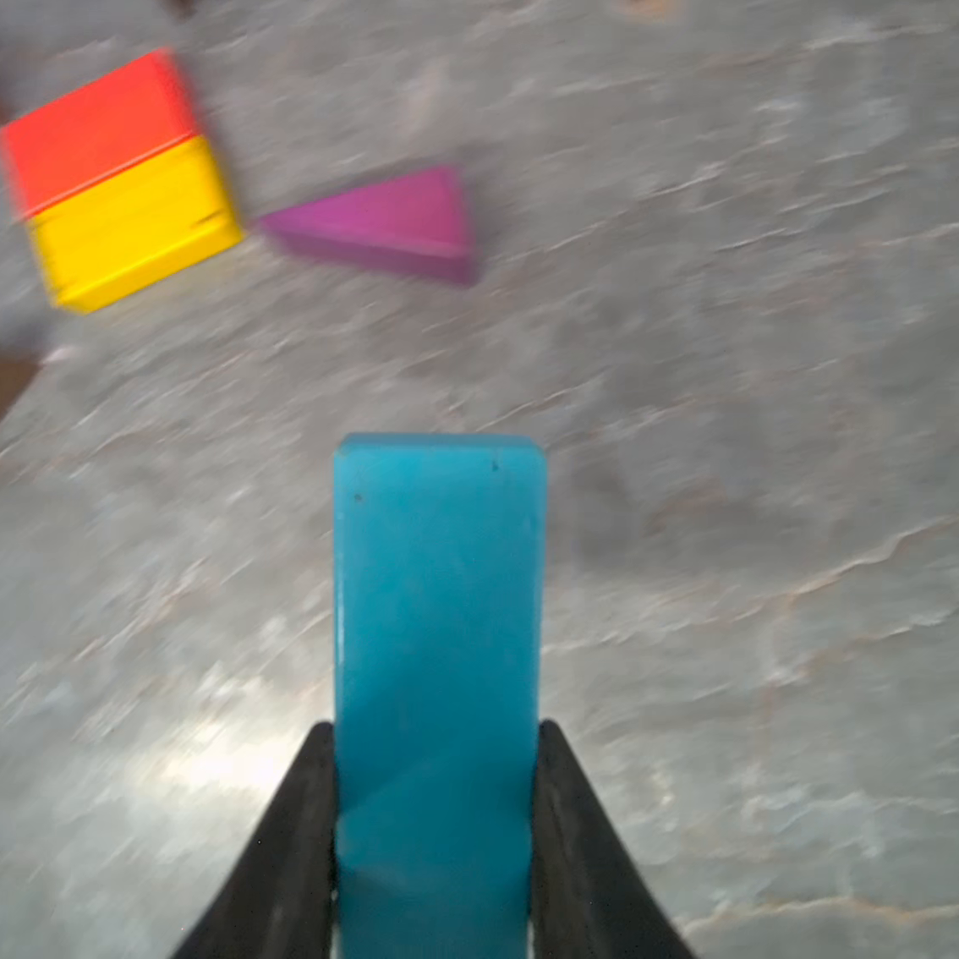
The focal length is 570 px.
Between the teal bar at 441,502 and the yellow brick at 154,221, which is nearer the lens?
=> Looks like the teal bar.
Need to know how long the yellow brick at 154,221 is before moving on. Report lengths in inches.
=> I'd put the yellow brick at 154,221 at 2.5 in.
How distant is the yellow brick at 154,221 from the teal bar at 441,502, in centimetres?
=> Around 15.3 cm, point to point.
